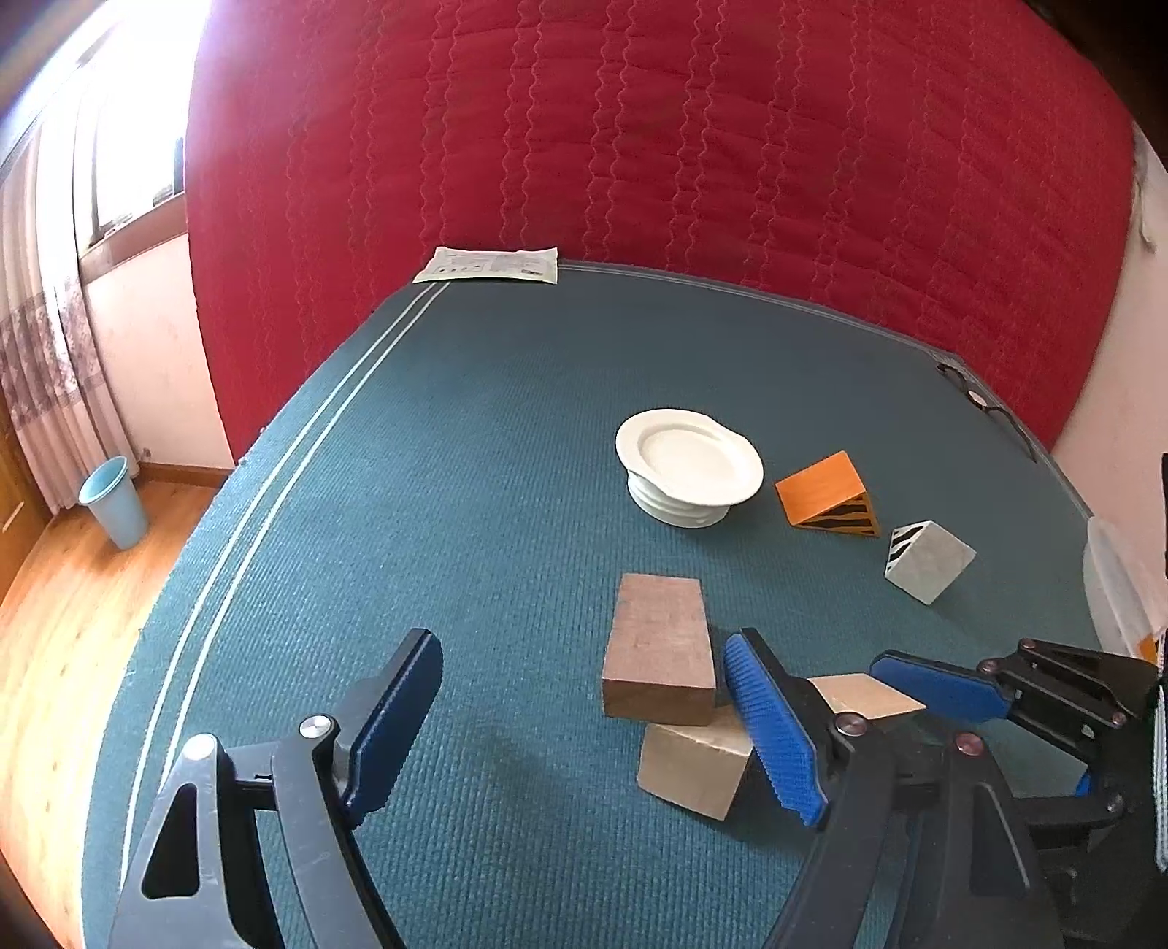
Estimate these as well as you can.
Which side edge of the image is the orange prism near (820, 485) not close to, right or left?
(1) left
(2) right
(1) left
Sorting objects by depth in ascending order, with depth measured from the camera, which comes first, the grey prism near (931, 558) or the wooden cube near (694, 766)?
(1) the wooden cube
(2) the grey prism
(1) the wooden cube
